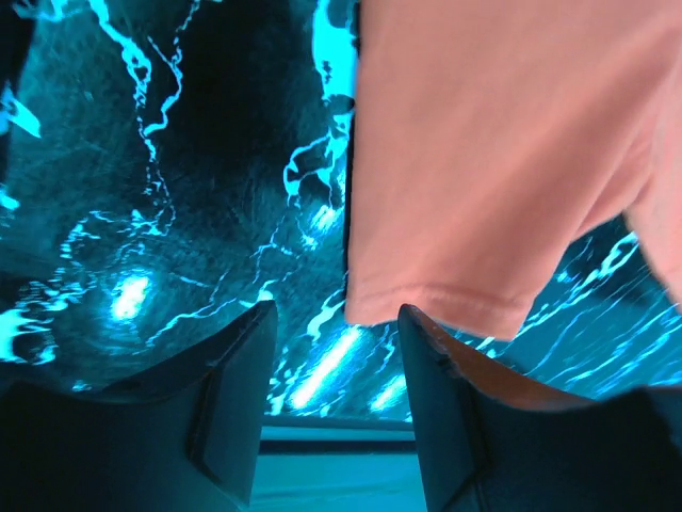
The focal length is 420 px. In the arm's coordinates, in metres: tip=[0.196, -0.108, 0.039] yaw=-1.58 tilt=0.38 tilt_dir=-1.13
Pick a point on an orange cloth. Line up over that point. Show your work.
Orange cloth: at (519, 123)
Going straight down, the gripper lands at: (311, 259)
Offset right in the image ≈ 0.080 m
Offset up in the image ≈ 0.051 m
Image right, in the arm's axes = (cos(yaw), sin(yaw)) = (cos(-1.58), sin(-1.58)) = (-0.009, -1.000)
Image up, in the arm's axes = (-sin(yaw), cos(yaw)) = (1.000, -0.009)
Move = offset right × image right + offset up × image up = 0.080 × (-0.009, -1.000) + 0.051 × (1.000, -0.009) = (0.050, -0.080) m
Target = tip + move = (0.196, -0.108) + (0.050, -0.080) = (0.246, -0.188) m
Length of the move = √(0.050² + (-0.080)²) = 0.094 m
Already lined up (within 0.02 m)? 0.094 ≥ 0.02, so no
